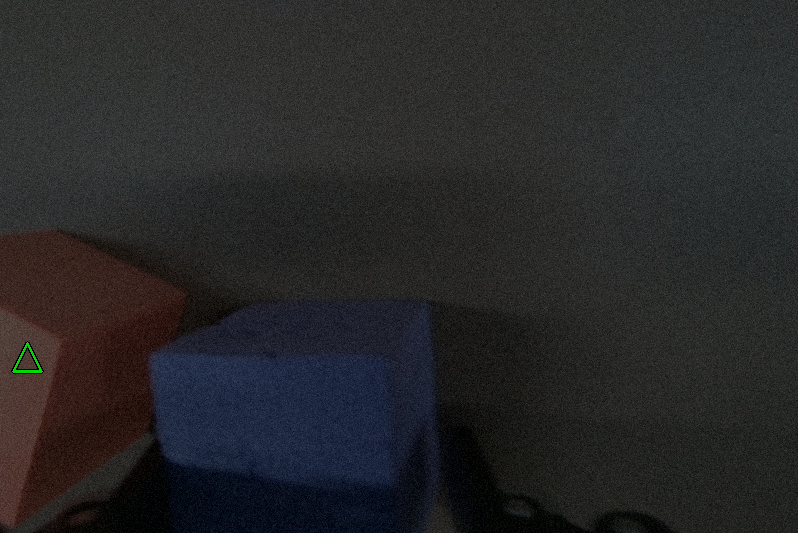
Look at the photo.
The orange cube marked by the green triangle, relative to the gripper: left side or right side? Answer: Left for the orange cube marked by the green triangle.
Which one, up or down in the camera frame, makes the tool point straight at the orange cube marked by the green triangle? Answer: Up in the wrist-cam view.
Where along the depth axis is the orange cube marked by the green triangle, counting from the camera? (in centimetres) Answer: About 13.8 cm from the camera.
